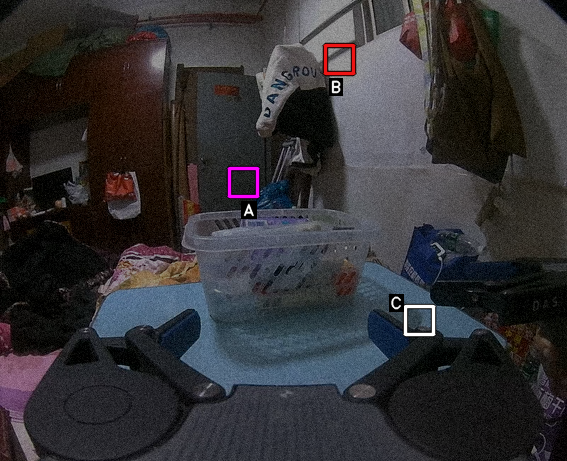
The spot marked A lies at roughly 278 cm from the camera.
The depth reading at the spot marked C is 37 cm.
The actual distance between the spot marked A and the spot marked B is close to 178 cm.
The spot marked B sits 122 cm from the camera.
